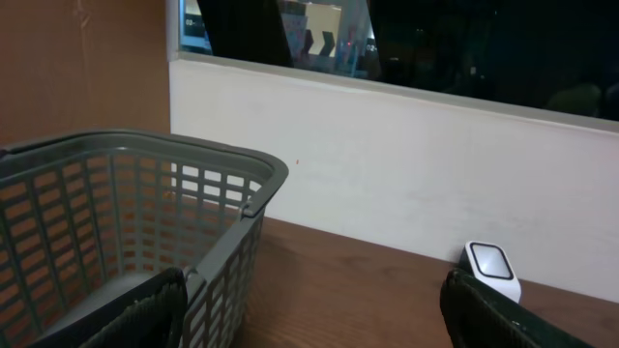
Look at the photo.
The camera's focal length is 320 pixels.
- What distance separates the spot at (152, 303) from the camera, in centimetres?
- That's 8.1 cm.
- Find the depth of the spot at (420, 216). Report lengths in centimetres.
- 73.9 cm or so.
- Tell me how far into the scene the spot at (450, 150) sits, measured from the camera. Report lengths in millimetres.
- Estimated at 680 mm.
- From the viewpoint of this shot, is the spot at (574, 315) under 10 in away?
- No
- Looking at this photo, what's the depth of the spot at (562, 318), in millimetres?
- The camera is 618 mm from the spot at (562, 318).
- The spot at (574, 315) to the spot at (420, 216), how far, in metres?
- Just about 0.351 m.
